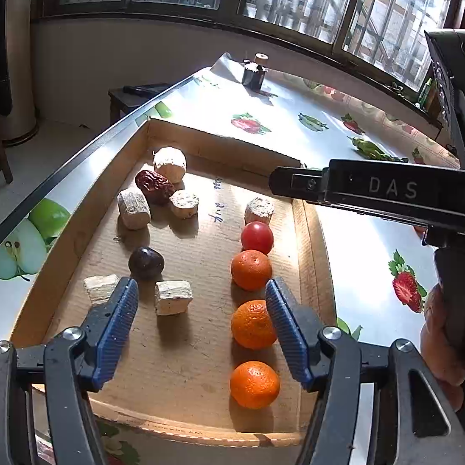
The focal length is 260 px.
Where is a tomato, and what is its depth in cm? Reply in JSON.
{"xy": [256, 236], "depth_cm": 21.9}
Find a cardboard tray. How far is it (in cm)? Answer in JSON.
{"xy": [169, 387], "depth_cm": 14.4}
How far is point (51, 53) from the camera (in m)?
1.318
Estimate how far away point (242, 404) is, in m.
0.130
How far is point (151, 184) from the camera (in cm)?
24.3
